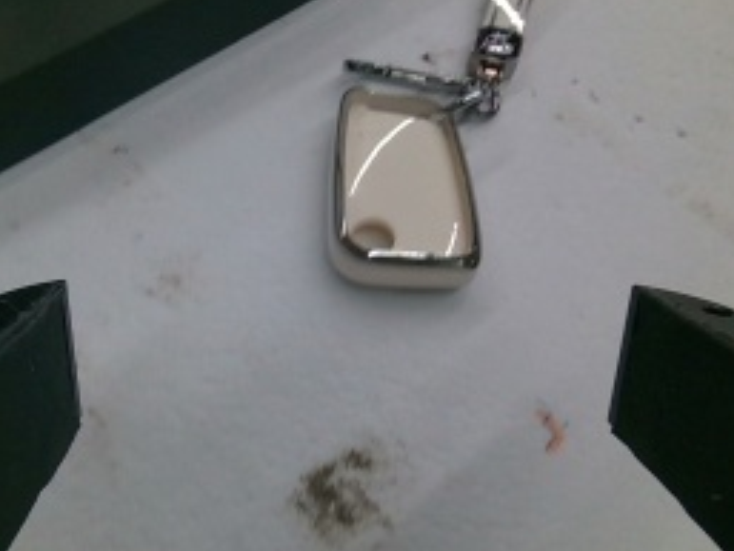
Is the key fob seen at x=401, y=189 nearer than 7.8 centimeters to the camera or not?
no
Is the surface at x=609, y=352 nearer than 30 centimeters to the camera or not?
yes
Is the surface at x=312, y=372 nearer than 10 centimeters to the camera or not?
no
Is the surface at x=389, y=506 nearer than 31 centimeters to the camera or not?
yes
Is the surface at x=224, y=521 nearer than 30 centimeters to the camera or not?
yes
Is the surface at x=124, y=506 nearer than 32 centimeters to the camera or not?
yes
